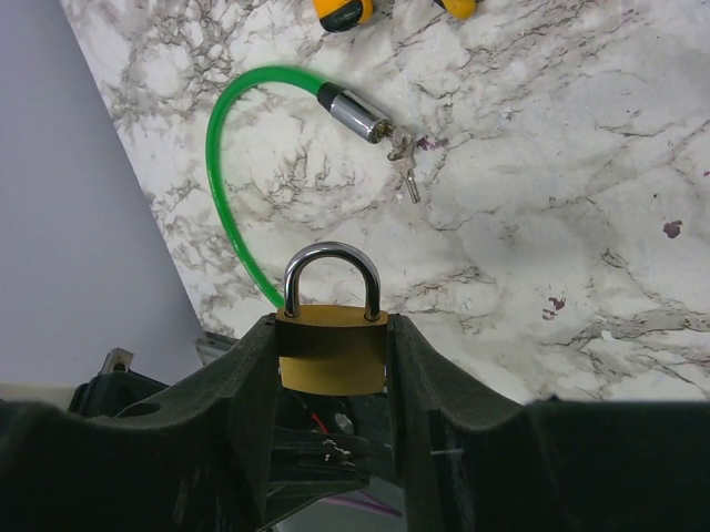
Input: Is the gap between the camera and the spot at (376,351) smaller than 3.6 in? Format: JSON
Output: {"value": false}
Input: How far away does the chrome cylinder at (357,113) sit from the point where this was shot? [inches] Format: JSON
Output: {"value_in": 11.6}
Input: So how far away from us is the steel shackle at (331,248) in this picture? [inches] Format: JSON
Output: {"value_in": 5.1}
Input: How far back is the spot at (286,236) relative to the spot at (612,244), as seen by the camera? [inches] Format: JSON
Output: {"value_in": 8.2}
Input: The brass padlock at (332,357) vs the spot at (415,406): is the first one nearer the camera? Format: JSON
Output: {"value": false}
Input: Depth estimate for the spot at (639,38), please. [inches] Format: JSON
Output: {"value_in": 7.6}
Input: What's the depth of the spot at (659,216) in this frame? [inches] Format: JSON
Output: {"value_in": 8.6}
